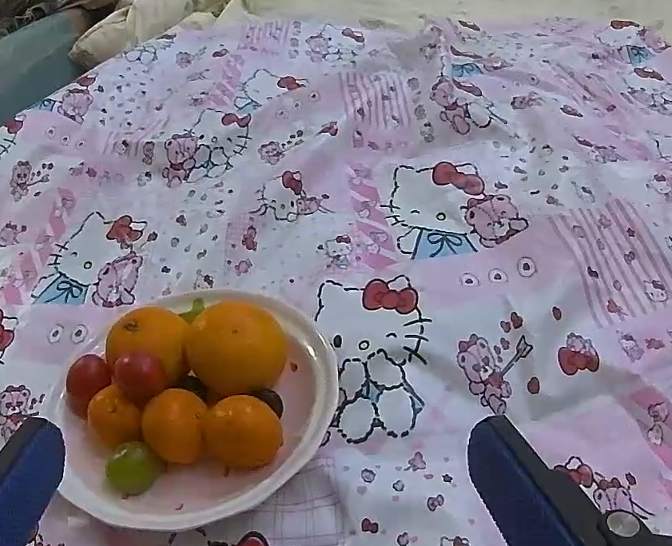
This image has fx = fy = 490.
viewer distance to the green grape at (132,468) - 25.1 centimetres
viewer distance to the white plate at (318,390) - 29.2 centimetres
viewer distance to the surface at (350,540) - 22.7 centimetres
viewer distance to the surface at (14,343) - 33.8 centimetres
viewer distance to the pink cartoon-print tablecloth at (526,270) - 34.3 centimetres
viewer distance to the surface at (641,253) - 32.6 centimetres
